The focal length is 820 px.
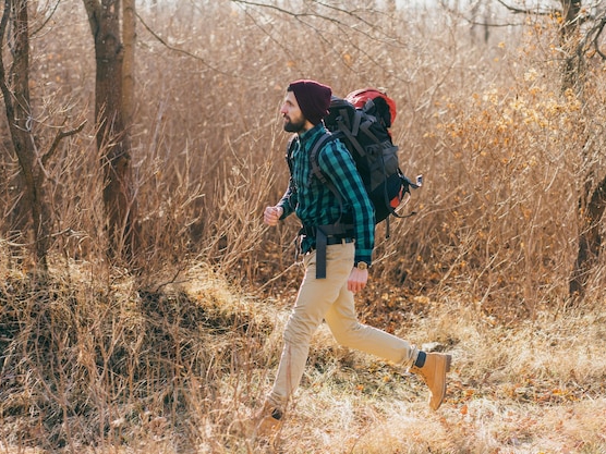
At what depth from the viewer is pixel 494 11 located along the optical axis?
34.7ft

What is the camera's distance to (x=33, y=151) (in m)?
6.22

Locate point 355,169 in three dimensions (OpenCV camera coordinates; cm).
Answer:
(25, -27, 381)

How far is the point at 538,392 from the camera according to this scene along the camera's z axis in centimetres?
506

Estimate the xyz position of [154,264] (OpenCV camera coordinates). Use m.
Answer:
(-1.11, 0.28, 6.12)

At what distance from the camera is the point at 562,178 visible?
21.0ft

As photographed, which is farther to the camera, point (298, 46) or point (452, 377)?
point (298, 46)

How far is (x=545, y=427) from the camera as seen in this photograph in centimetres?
445

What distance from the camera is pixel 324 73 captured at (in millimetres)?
8521

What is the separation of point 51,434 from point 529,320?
3.45 metres

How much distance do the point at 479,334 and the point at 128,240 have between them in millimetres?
2775

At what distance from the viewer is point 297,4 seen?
9.09m

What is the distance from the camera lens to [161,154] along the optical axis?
341 inches

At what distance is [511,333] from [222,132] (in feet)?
14.3

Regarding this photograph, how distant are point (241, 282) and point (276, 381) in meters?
3.07

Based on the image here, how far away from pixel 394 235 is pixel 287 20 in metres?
3.13

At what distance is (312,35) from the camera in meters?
9.27

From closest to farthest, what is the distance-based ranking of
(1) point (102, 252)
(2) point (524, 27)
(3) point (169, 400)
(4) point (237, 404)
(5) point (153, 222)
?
1. (4) point (237, 404)
2. (3) point (169, 400)
3. (1) point (102, 252)
4. (5) point (153, 222)
5. (2) point (524, 27)

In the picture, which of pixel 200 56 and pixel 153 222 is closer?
pixel 153 222

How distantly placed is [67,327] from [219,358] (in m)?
1.15

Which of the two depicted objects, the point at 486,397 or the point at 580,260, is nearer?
the point at 486,397

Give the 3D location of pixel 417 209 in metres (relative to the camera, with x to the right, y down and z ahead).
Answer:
(1.04, -0.16, 7.36)

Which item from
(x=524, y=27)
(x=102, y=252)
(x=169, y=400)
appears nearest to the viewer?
(x=169, y=400)
